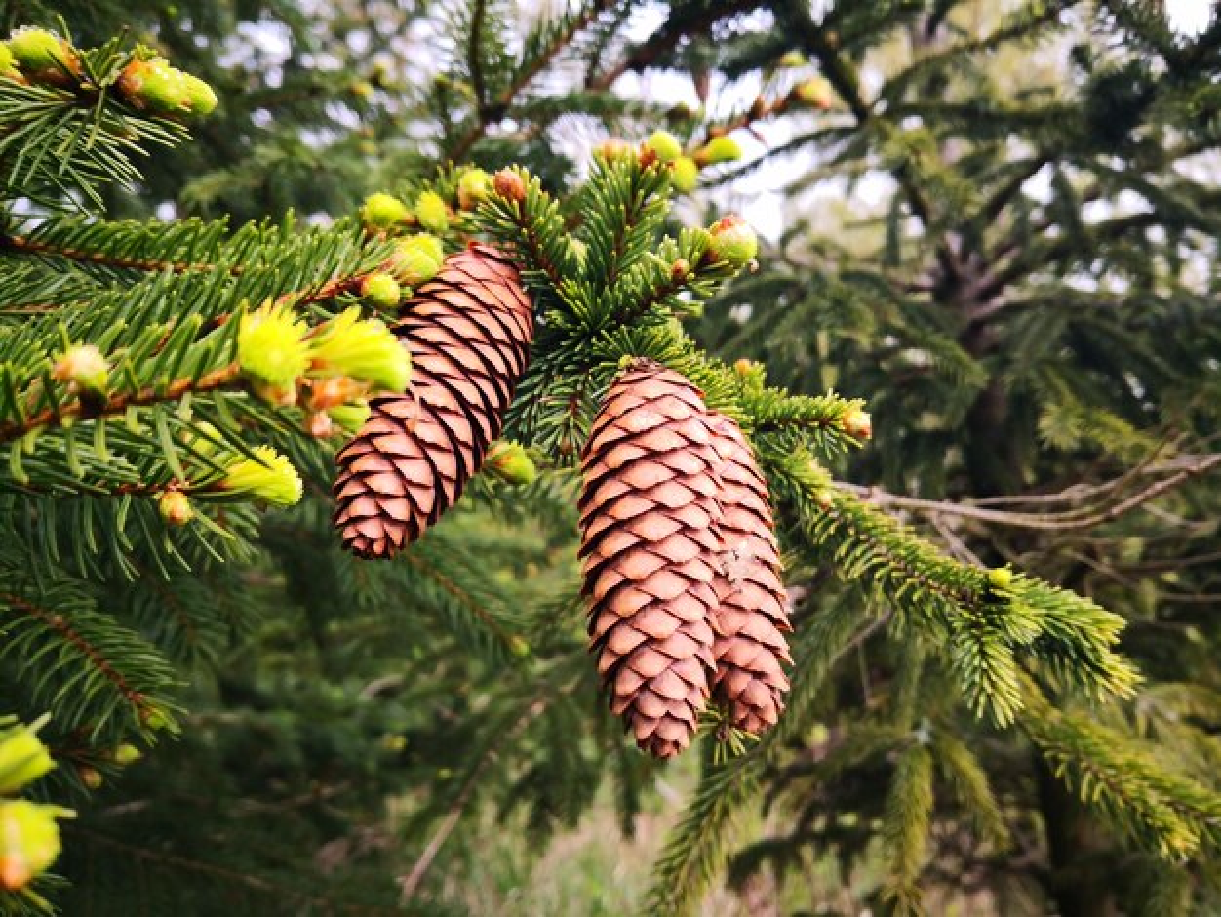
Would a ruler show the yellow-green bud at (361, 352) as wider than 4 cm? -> no
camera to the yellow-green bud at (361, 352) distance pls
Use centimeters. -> 23.1 cm
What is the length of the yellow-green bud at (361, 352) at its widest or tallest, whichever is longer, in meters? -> 0.025 m
